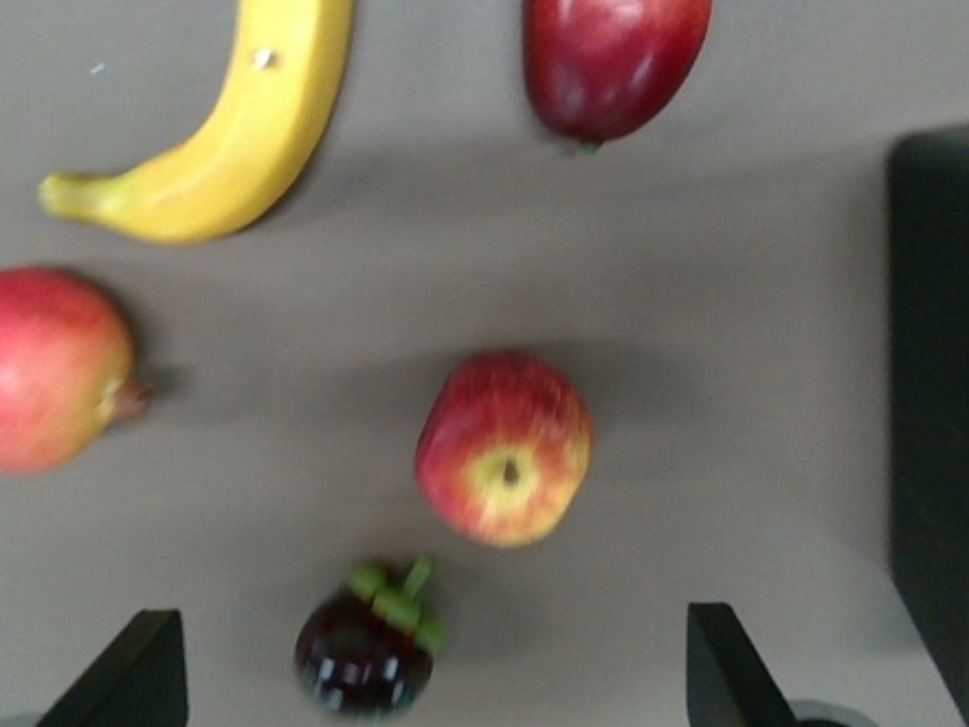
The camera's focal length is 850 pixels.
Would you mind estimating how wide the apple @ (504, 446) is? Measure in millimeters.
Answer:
64 millimetres
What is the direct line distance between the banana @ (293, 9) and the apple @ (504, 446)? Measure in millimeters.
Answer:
171 millimetres
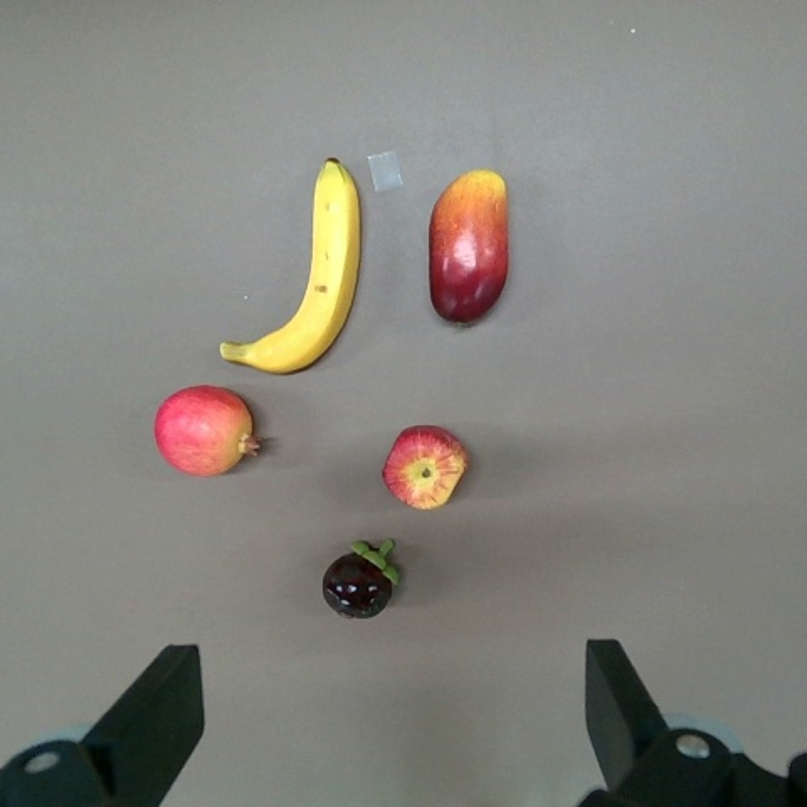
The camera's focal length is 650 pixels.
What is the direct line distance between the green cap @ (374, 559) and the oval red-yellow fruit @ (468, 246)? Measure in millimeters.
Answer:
276 millimetres
